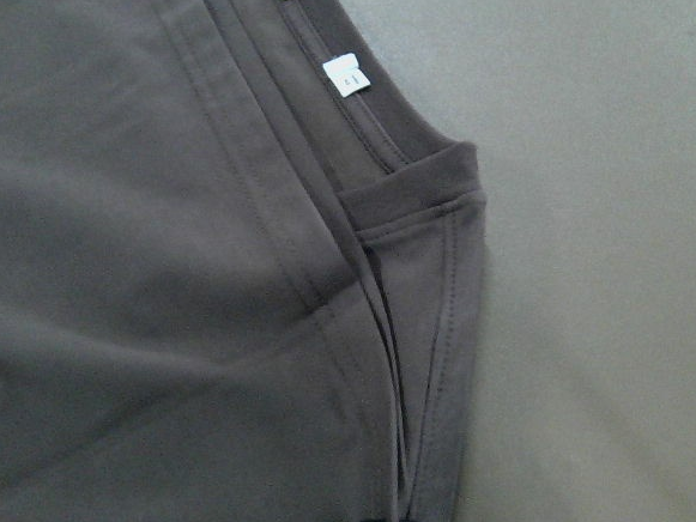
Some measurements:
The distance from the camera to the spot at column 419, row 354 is 183 mm.
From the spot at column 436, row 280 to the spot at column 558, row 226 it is 48 mm.
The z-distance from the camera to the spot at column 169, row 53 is 233 mm.
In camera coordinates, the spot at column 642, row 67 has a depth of 212 mm.
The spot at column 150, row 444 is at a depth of 183 mm.
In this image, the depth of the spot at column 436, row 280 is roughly 190 mm.
